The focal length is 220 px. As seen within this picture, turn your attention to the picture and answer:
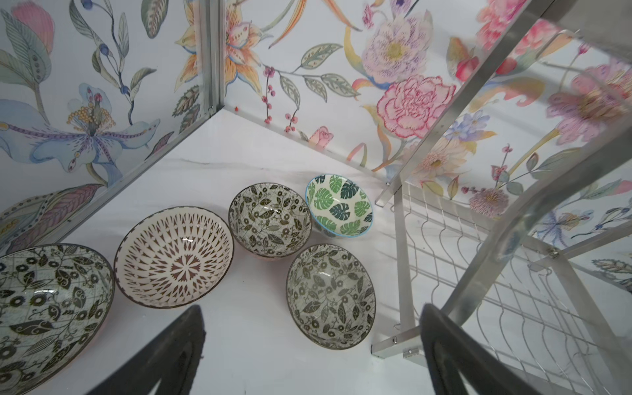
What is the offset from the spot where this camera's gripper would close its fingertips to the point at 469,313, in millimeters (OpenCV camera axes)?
(139, 50, 102)

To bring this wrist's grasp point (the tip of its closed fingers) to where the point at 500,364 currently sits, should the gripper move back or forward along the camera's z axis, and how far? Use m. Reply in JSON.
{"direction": "back", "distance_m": 0.031}

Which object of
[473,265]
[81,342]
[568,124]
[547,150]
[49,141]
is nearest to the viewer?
[473,265]

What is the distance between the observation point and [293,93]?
20.05 inches

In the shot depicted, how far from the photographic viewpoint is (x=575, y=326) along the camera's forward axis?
0.43m

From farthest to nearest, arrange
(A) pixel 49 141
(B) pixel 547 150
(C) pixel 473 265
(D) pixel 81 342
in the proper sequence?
(B) pixel 547 150 → (A) pixel 49 141 → (D) pixel 81 342 → (C) pixel 473 265

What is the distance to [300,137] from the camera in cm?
57.3

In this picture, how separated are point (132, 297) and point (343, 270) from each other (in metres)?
0.24

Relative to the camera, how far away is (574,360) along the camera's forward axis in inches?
14.90

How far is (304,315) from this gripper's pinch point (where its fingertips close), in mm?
215

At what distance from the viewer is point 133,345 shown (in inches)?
9.11

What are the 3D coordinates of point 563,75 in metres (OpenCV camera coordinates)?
(0.434, -0.189, 0.384)

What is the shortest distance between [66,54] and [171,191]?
0.626 ft

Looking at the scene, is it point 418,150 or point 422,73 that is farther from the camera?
point 422,73

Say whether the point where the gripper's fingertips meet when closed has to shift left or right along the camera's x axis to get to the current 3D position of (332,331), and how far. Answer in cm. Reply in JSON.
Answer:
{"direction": "right", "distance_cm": 2.4}

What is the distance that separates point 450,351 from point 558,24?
322 millimetres

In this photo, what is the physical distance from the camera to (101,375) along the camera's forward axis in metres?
0.21

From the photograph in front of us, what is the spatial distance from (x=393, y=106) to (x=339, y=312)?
15.50 inches

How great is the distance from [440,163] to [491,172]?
117mm

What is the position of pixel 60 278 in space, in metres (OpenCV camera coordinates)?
(-0.263, 0.084, 0.230)

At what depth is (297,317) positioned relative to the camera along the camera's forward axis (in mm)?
273

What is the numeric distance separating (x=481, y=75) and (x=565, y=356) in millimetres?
464

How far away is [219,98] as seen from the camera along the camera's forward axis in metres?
0.55

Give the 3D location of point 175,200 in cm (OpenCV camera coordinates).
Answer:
(-21.2, 1.2, 34.3)

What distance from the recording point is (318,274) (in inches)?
12.72

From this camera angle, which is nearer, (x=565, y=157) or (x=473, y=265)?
(x=473, y=265)

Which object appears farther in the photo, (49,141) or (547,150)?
(547,150)
